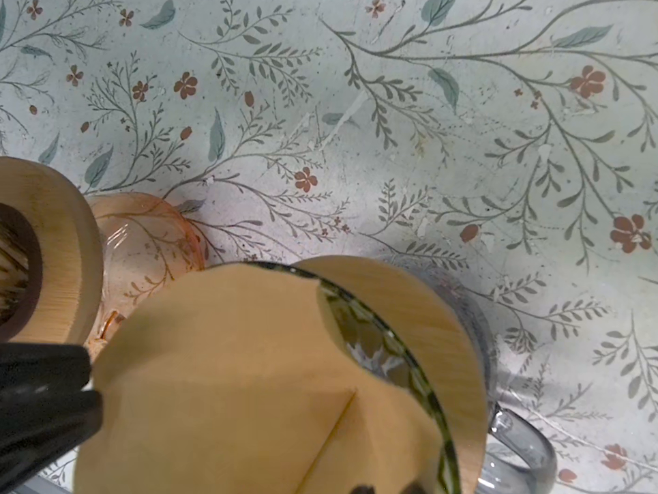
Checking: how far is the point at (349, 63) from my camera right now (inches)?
10.7 inches
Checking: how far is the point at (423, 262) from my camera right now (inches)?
9.9 inches
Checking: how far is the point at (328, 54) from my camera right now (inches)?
10.9 inches
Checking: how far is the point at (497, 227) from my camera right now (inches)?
9.3 inches
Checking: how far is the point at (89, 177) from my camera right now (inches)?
13.6 inches
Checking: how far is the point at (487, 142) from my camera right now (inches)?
9.5 inches
